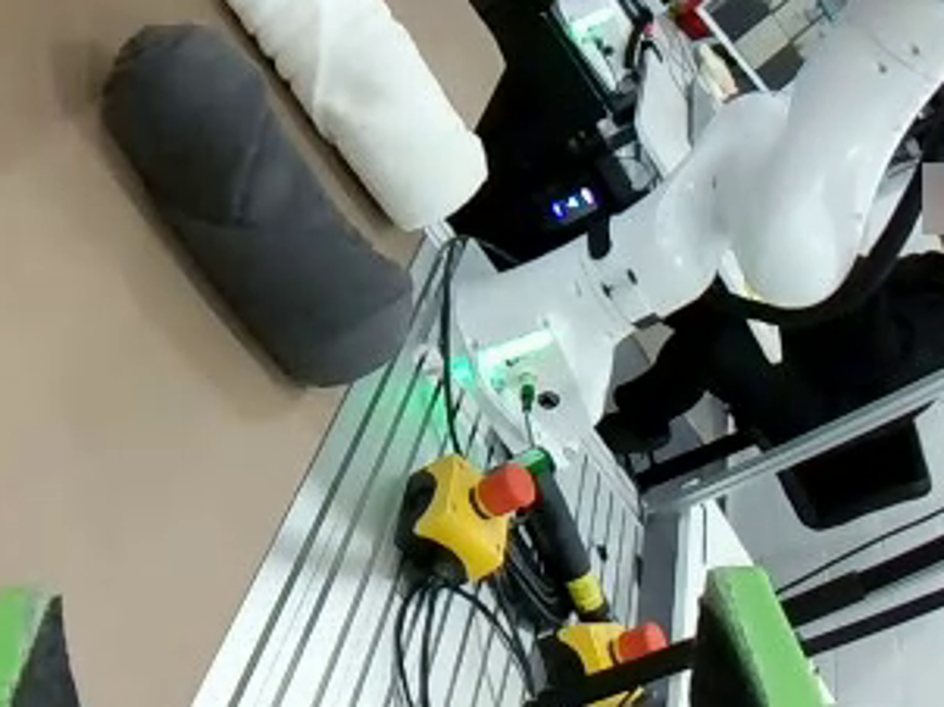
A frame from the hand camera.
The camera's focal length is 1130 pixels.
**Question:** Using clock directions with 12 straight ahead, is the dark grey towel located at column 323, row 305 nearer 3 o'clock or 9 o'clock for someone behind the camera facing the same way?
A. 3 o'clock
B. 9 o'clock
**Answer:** B

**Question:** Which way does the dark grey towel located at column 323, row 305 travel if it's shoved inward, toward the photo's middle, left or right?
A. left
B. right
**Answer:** B

